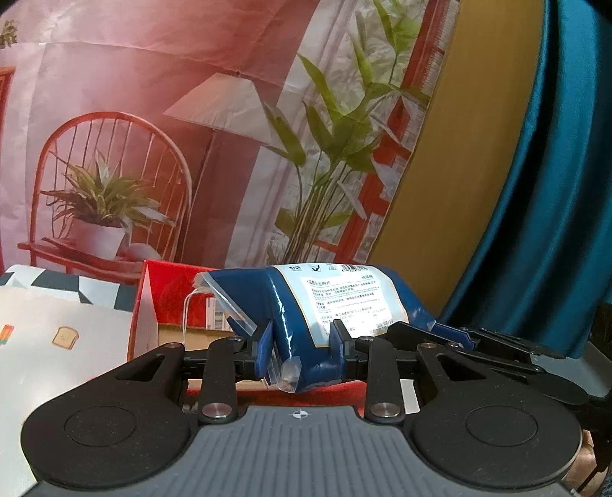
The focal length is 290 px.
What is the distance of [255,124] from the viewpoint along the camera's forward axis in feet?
1.815

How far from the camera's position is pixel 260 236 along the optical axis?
2.209 ft

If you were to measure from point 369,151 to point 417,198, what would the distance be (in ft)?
0.668

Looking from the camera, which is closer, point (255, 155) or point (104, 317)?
point (104, 317)

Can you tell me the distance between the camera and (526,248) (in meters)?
0.540

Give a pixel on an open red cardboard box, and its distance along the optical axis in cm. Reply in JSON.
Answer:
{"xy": [165, 294], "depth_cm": 38.5}

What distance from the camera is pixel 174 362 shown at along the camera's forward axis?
0.262ft

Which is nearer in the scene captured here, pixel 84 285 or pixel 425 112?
pixel 84 285

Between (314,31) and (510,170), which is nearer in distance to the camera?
(314,31)

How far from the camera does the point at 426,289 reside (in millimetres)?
839

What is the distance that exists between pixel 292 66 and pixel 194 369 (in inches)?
24.65

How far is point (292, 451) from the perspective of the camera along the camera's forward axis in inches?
1.84

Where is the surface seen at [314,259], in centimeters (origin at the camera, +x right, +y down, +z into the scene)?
(2.7, 0.5, 75.2)

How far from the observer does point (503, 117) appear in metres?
0.633

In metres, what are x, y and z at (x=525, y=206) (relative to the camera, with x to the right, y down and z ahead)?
(0.608, -0.142, 0.595)

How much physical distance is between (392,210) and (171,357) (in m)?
0.762

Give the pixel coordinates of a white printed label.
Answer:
(325, 306)

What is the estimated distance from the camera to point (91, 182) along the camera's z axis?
471 millimetres

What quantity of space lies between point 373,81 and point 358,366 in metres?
0.698
